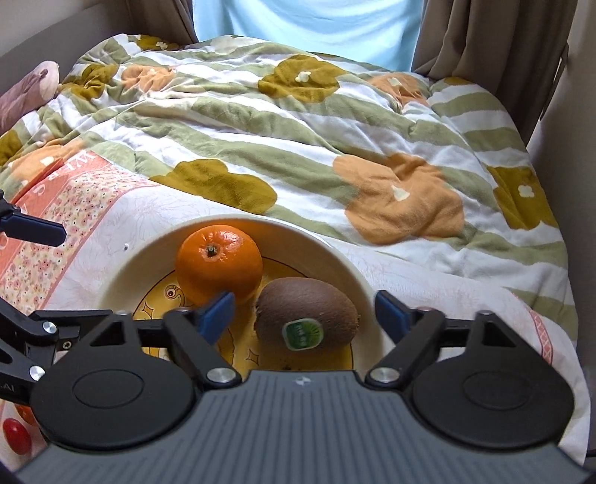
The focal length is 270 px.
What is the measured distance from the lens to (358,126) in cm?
60.1

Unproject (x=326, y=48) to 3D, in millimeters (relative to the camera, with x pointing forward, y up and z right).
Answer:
(1106, 846, 118)

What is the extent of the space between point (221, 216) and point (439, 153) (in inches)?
21.93

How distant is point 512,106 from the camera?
819 millimetres

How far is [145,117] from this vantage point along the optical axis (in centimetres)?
67.4

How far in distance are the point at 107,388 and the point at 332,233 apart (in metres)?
0.417

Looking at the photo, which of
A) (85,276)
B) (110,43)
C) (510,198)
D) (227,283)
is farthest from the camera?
(110,43)

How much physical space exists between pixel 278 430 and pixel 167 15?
5.275 feet

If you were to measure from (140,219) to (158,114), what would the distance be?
0.587 m

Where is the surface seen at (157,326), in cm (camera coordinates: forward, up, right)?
(8.0, -3.3, -4.8)

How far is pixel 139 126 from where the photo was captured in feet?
2.181

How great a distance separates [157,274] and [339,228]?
319 millimetres

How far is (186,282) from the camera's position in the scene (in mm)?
163

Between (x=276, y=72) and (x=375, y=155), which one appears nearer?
(x=375, y=155)

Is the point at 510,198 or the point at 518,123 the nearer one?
the point at 510,198

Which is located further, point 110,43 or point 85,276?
point 110,43

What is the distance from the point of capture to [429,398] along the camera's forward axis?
0.046 m

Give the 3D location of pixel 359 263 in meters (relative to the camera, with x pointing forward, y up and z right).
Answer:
(0.229, -0.029, 0.049)

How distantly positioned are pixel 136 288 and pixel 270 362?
110 millimetres

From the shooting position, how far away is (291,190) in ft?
1.662

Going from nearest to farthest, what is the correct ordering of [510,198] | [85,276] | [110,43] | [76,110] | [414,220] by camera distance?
1. [85,276]
2. [414,220]
3. [510,198]
4. [76,110]
5. [110,43]

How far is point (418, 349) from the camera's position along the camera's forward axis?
67 millimetres

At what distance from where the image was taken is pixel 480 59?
0.685 metres
